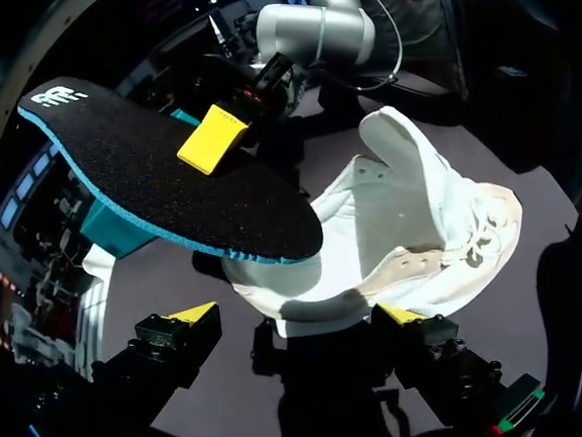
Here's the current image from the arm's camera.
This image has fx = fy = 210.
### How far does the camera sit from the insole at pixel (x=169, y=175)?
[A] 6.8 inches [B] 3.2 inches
B

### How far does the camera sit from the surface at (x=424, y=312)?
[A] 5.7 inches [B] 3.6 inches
A

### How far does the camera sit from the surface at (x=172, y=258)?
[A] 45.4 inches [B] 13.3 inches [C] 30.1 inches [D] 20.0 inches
B

